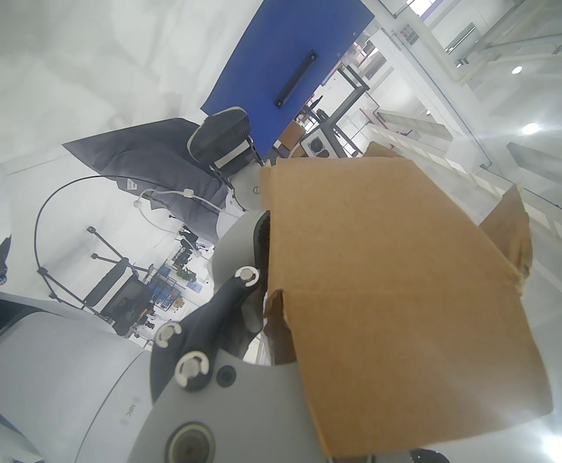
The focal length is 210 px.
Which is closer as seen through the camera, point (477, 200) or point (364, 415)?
point (364, 415)

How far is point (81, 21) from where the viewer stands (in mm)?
141

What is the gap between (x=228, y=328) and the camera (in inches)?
2.91

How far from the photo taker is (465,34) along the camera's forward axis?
389.7 centimetres

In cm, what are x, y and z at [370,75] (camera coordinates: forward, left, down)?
(562.1, -269.9, -432.5)

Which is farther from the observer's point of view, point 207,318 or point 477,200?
point 477,200

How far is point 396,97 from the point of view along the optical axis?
19.168 ft

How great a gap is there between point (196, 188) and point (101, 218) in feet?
5.400

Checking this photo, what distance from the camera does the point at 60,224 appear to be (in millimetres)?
1361

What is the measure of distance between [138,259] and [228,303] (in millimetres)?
3826

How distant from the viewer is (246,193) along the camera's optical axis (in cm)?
23.8

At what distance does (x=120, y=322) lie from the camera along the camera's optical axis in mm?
2471

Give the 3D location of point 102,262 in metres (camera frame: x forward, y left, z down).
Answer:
(2.283, 1.928, 0.356)

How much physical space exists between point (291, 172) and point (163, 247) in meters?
4.424

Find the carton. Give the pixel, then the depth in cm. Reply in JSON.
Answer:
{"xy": [386, 272], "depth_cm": 7.5}

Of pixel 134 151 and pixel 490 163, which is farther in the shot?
pixel 490 163

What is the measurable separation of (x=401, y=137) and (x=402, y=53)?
93.67 inches

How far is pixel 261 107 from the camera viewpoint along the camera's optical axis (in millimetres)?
511
